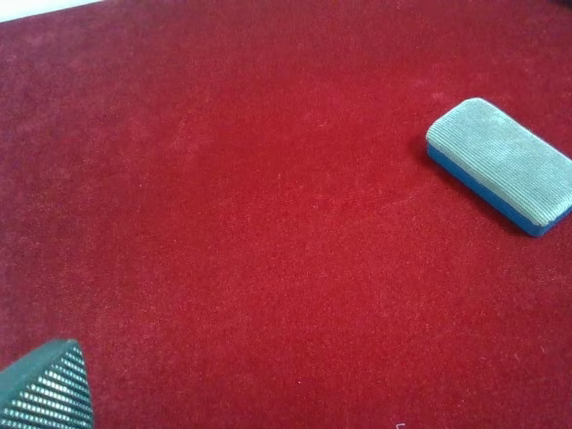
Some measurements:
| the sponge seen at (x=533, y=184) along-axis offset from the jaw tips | 10.9 inches |
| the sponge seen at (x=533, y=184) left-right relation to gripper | right |
